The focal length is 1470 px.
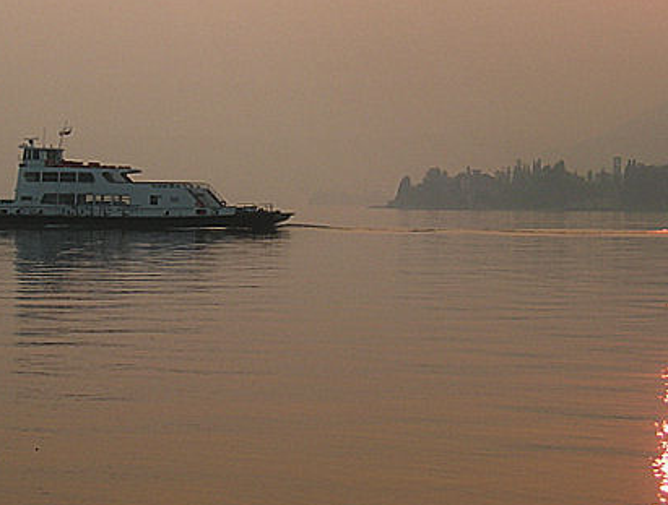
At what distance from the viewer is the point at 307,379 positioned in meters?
33.2

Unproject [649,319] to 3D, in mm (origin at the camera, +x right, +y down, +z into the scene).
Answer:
(10484, 2219, 48597)

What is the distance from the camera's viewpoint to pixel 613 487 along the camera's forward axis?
2034 cm

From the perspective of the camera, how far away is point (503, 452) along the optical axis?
2313cm

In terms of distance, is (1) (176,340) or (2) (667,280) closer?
(1) (176,340)

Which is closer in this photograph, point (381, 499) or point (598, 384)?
point (381, 499)

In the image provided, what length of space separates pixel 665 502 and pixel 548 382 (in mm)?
12252

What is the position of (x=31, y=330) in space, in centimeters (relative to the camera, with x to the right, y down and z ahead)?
(-887, 228, 4358)

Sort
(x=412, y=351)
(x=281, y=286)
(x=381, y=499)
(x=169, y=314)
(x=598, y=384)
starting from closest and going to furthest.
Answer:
(x=381, y=499), (x=598, y=384), (x=412, y=351), (x=169, y=314), (x=281, y=286)

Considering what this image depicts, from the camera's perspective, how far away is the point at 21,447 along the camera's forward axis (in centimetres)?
2419

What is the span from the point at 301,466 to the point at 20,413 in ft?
24.8

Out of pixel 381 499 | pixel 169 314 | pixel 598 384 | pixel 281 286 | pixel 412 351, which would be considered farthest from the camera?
pixel 281 286

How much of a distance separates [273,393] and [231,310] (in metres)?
20.6

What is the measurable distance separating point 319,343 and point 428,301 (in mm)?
17280

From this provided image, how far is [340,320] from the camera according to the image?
4899 cm

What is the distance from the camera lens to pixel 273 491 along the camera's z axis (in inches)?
808

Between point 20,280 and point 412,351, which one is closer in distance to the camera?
point 412,351

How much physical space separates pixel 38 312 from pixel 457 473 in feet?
99.6

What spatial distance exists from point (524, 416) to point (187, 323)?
2091 centimetres

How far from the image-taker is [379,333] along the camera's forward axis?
145ft

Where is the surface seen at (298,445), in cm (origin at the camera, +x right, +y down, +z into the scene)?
(-58, 314, 2408)

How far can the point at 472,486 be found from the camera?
67.8 feet

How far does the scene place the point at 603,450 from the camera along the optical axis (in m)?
23.2
